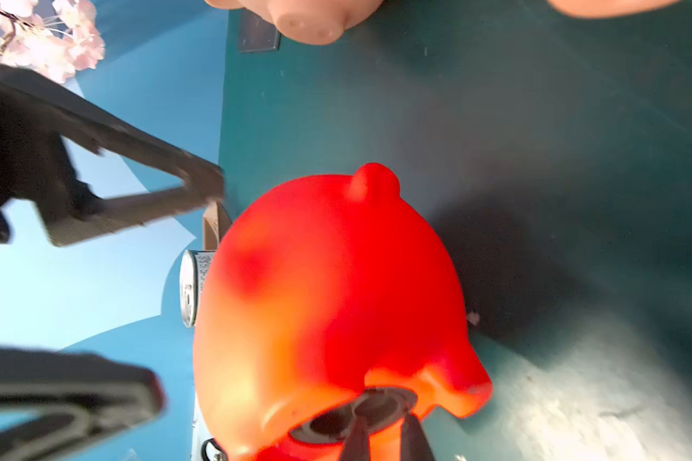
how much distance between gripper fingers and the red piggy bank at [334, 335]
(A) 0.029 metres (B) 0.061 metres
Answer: (A)
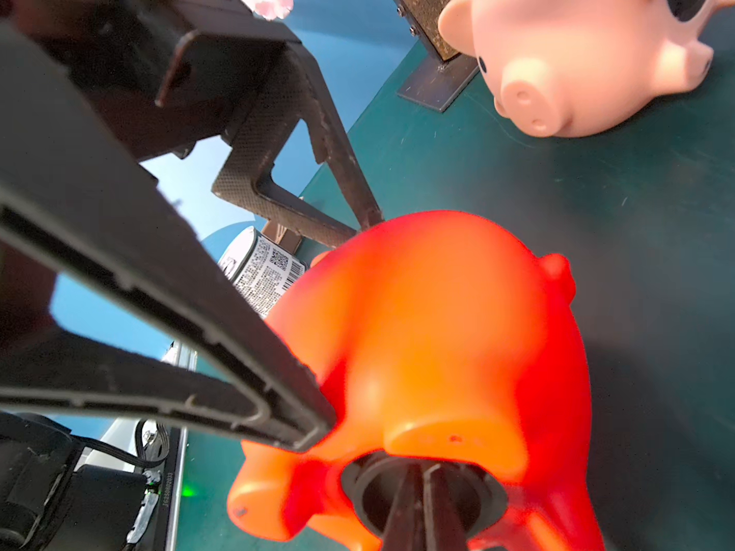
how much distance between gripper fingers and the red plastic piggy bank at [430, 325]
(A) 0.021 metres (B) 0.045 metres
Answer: (B)
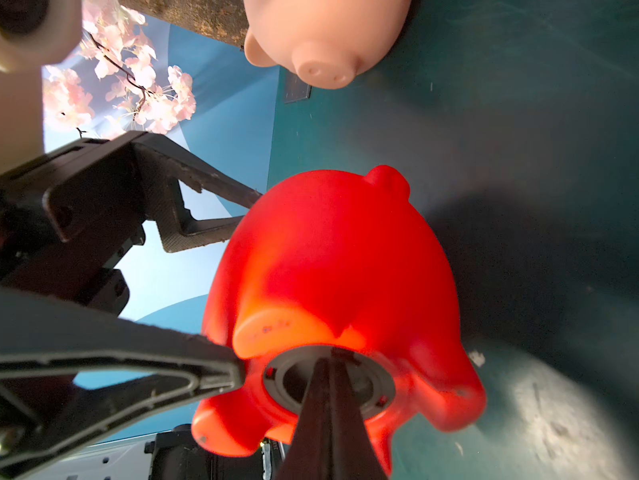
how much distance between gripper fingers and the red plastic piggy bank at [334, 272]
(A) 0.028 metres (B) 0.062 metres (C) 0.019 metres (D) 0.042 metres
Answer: (D)
